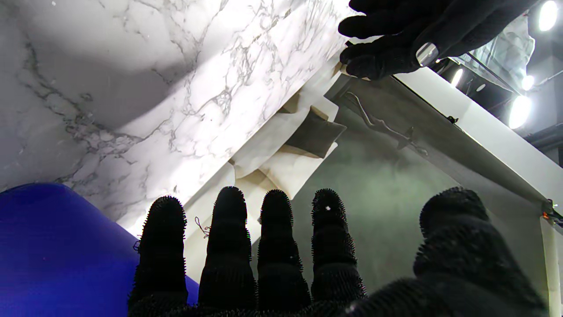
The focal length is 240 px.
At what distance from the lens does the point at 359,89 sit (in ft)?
3.650

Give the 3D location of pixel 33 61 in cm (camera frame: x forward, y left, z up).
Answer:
(9.8, 10.1, 4.2)

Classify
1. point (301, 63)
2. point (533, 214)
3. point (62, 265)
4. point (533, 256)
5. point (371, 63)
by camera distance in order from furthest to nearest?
point (533, 214) > point (533, 256) > point (301, 63) > point (371, 63) > point (62, 265)

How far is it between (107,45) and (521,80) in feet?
8.798

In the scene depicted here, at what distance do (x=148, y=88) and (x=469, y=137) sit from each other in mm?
1340

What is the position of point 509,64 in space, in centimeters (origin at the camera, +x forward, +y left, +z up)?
(186.2, -184.3, 76.2)

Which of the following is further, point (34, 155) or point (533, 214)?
point (533, 214)

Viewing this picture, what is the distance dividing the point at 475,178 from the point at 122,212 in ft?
4.166

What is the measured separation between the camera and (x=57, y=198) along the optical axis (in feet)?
0.435

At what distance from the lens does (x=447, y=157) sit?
3.382 feet

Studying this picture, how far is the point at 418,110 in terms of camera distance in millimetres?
1104

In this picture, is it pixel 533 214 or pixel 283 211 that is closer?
pixel 283 211

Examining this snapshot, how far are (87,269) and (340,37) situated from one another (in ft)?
2.182

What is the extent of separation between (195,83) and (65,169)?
0.112m

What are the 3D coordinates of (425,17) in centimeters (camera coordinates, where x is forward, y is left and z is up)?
(22.0, -13.8, 13.2)

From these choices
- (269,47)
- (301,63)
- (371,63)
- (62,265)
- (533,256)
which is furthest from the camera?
(533,256)

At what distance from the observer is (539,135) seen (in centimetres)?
279.2

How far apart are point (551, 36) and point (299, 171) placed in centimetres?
533.6

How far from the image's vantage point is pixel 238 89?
29.6 cm

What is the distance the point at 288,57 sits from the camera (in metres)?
0.373

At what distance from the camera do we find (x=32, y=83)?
4.05 inches

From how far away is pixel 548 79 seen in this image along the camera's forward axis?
10.510ft

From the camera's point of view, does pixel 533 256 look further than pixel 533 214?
No
